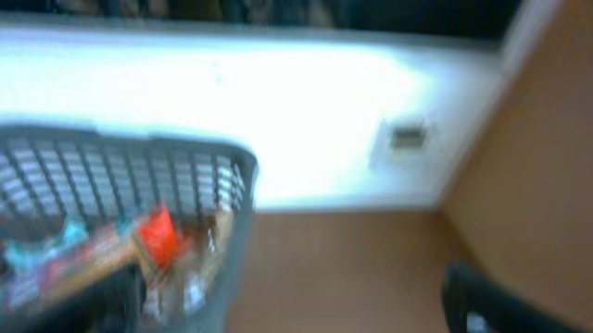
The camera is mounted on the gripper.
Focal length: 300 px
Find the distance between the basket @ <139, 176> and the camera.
Its depth is about 51.1 centimetres.

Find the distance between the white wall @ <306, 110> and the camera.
Its depth is about 60.4 centimetres.

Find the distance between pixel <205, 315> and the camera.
Its depth is about 25.9 centimetres.

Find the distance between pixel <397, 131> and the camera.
Its depth is about 65.4 centimetres.

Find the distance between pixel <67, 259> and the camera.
Its depth is about 45.1 centimetres.

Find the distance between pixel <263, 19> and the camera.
Its depth is about 51.2 centimetres.

